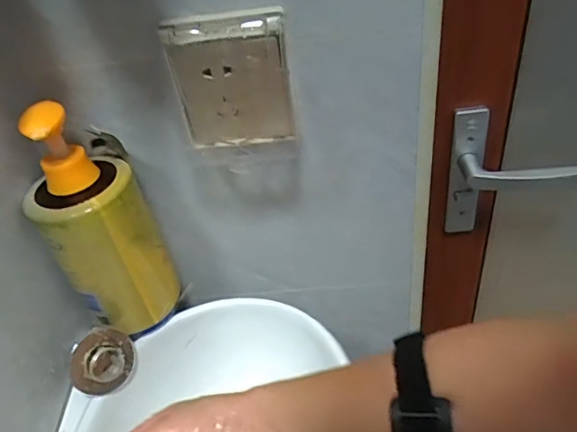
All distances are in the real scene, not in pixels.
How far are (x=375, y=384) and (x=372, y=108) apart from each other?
23.8 centimetres

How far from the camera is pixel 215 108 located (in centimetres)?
42.9

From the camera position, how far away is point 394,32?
0.40 m

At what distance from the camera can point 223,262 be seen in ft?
1.88

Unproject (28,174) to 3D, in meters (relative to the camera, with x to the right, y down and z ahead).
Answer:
(-0.223, -0.036, 0.438)

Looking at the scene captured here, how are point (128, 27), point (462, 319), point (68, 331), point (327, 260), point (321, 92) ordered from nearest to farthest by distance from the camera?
point (128, 27), point (321, 92), point (68, 331), point (327, 260), point (462, 319)

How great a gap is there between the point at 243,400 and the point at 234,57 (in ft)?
0.84

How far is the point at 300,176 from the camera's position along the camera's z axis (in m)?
0.49

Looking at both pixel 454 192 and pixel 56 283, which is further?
pixel 454 192

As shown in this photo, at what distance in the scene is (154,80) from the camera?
42.2 cm

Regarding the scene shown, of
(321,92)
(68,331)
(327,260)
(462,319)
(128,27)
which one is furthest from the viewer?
(462,319)

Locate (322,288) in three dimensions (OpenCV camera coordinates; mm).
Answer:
(42, 87, 605)

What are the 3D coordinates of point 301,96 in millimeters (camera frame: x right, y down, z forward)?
(12, -104, 437)

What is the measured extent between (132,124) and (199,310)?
19.8cm

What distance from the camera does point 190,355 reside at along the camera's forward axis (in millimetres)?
511

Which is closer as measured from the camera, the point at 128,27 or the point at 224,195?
the point at 128,27

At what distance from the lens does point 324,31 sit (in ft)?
1.31

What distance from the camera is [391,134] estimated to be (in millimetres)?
461

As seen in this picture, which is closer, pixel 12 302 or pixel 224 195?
pixel 12 302

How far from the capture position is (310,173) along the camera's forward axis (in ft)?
1.61

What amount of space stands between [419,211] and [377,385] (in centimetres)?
25.0

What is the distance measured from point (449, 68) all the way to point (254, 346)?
404 millimetres

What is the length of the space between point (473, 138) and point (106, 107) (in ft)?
1.27
